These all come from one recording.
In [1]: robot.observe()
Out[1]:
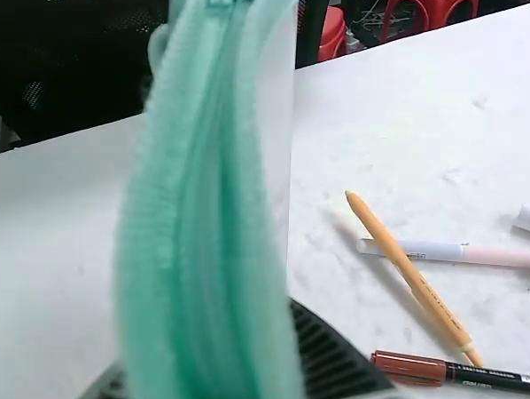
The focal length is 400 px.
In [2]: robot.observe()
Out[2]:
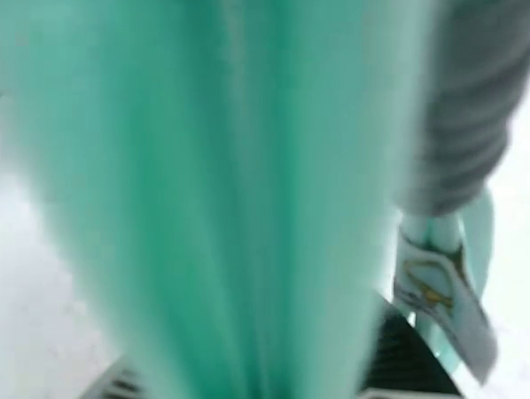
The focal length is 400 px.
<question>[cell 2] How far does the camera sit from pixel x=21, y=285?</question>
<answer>26.8 centimetres</answer>
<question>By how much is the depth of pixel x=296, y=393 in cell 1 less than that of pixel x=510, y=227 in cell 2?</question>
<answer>12.5 centimetres</answer>
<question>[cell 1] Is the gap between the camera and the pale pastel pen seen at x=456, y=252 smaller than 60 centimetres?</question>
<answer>yep</answer>
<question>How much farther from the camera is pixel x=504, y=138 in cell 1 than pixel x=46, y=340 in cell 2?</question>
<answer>12.6 centimetres</answer>
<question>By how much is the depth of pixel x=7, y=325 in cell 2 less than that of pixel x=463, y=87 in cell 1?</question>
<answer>17.8 centimetres</answer>
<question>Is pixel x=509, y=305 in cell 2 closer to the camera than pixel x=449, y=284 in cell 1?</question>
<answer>yep</answer>
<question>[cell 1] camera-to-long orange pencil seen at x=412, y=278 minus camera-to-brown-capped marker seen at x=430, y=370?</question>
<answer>4.0 centimetres</answer>
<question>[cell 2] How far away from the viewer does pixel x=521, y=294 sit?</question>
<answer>21.4 centimetres</answer>
